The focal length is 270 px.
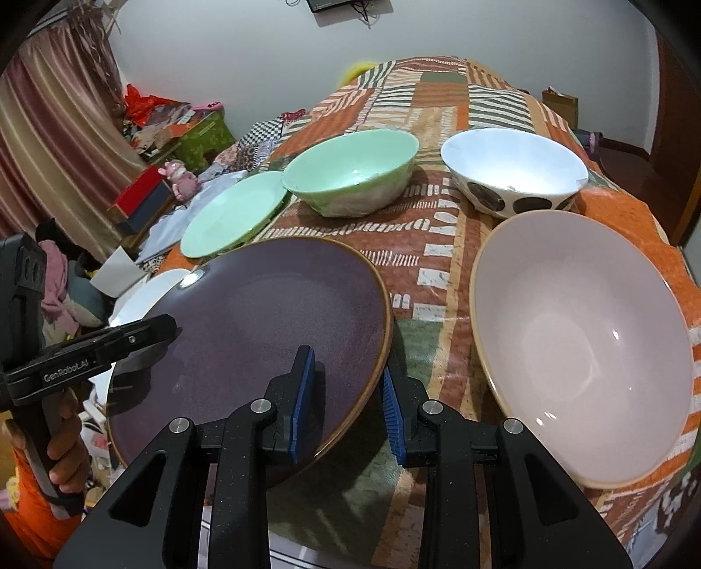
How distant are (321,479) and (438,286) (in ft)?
0.438

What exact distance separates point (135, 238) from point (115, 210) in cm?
16.1

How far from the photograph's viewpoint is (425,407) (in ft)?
0.249

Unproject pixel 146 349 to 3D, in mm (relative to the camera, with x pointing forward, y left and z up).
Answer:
(166, 151, -45)

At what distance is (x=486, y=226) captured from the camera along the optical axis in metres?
0.194

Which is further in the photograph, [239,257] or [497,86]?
[497,86]

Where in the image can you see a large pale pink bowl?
[578,341]

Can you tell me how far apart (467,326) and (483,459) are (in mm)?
95

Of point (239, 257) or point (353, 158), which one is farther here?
point (353, 158)

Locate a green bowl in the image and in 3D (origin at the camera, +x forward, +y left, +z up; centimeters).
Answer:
[351,175], at (30.1, -1.0, 13.7)

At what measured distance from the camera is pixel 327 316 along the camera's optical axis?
143mm

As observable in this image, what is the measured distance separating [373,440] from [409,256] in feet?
0.407

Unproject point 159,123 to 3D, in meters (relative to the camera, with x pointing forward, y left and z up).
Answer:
(1.317, 1.297, 1.191)

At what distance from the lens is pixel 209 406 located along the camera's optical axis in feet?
0.428

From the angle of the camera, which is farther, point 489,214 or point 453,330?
point 489,214

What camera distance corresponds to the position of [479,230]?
0.189 m

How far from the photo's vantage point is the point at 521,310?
13.2 cm

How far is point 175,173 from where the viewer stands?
34.73 inches

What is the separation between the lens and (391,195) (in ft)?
0.758
